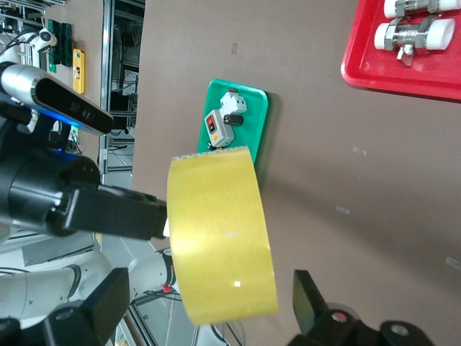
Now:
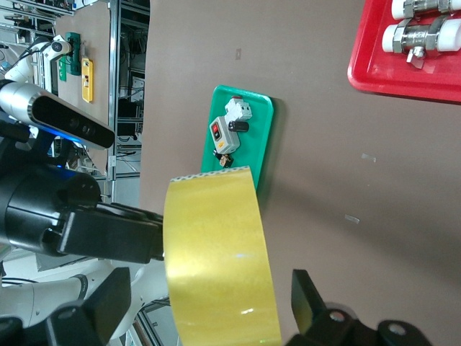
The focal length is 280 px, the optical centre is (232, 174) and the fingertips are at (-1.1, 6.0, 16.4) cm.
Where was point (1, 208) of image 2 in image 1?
[3, 189]
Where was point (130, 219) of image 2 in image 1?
[132, 199]
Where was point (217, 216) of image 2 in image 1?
[218, 190]
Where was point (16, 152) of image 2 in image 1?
[17, 134]
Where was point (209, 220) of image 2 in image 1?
[210, 193]
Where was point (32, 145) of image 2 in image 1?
[33, 128]
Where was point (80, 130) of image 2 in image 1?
[80, 114]
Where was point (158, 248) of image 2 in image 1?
[158, 226]
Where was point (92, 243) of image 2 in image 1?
[96, 220]
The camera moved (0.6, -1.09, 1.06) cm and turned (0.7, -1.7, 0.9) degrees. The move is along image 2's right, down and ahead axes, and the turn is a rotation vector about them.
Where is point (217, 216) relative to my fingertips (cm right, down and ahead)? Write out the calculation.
Same point in image 1: (218, 190)
Lens distortion: small
With the camera's turn undone = (218, 190) rotated by (-0.7, 1.7, -0.9) degrees = (227, 194)
Parallax in y = 194 - 216 = -22 px
Pixels from centre = 194 - 174 = 20 px
Depth = (focal length * move down - pixels from centre * move ahead) / parallax = (280 * (-1.09) - 20 * 1.06) / (-22) = (-305.2 - 21.2) / (-22) = -326.4 / (-22) = 14.8 cm
Right of the camera = (x - centre x) * depth / focal length = (217 - 232) * 14.8 / 280 = -0.8 cm
Down from the camera = (y - centre y) * depth / focal length = (216 - 174) * 14.8 / 280 = 2.2 cm
From the fingertips = (right, down, depth) - fingertips = (-0.8, 2.2, 14.8) - (-1.1, 6.0, 16.4) = (0.3, -3.8, -1.6) cm
Between the fingers? no
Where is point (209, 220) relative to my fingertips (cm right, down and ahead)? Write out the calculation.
Same point in image 1: (210, 193)
Lens distortion: small
With the camera's turn undone = (210, 193) rotated by (-0.7, 1.7, -0.9) degrees = (219, 197)
Parallax in y = 197 - 220 = -23 px
Pixels from centre = 197 - 174 = 23 px
Depth = (focal length * move down - pixels from centre * move ahead) / parallax = (280 * (-1.09) - 23 * 1.06) / (-23) = (-305.2 - 24.38) / (-23) = -329.58 / (-23) = 14.3 cm
Right of the camera = (x - centre x) * depth / focal length = (209 - 232) * 14.3 / 280 = -1.2 cm
Down from the camera = (y - centre y) * depth / focal length = (220 - 174) * 14.3 / 280 = 2.3 cm
From the fingertips = (right, down, depth) - fingertips = (-1.2, 2.3, 14.3) - (-1.1, 6.0, 16.4) = (-0.1, -3.7, -2.1) cm
Between the fingers? no
